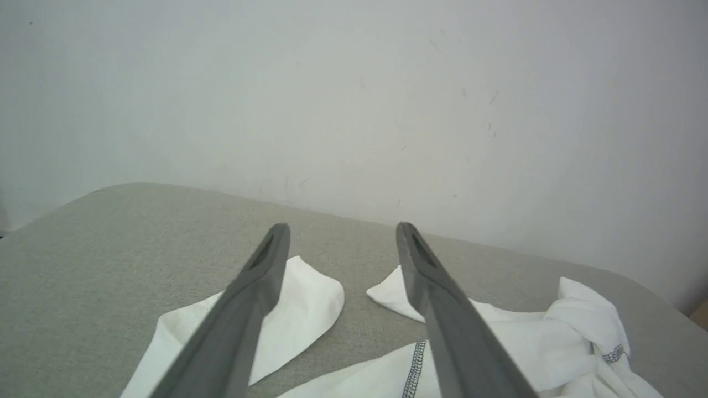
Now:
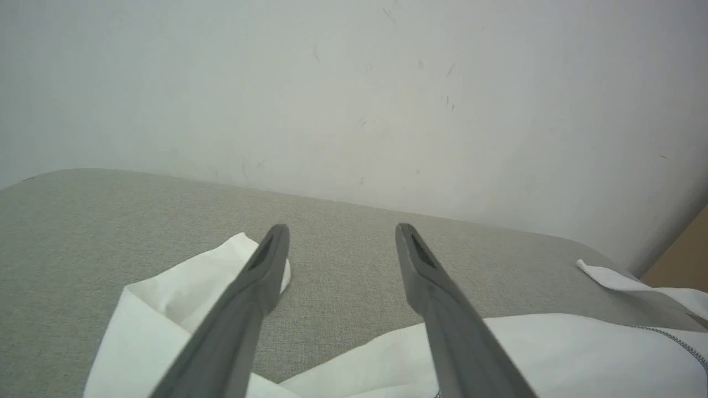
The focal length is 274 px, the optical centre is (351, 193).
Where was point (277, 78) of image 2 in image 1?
[324, 104]
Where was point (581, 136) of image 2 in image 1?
[626, 166]
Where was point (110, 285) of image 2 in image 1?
[183, 301]
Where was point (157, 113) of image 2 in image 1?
[212, 133]
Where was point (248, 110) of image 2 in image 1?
[294, 132]
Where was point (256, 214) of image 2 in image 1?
[304, 235]
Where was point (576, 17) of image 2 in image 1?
[623, 49]
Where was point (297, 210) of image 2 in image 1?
[342, 233]
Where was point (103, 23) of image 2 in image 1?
[171, 51]
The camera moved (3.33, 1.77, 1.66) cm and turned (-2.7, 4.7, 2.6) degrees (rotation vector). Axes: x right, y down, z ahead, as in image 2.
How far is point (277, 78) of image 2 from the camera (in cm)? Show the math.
In image 1: (324, 104)
Lens distortion: small
With the camera's turn undone = (324, 104) rotated by (2.7, -4.7, -2.6) degrees = (296, 90)
Shift in x = 296 - 277 = 19 px
Pixels from centre = 296 - 351 = -55 px
Depth = (focal length * move right - pixels from centre * move ahead) / shift = (274 * 3.33 - (-55) * 1.66) / 19 = (912.42 - (-91.3)) / 19 = 1003.72 / 19 = 52.8 cm
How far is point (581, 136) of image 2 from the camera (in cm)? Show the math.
In image 1: (626, 166)
Lens distortion: too large to triangulate
Depth ~ 65.2 cm
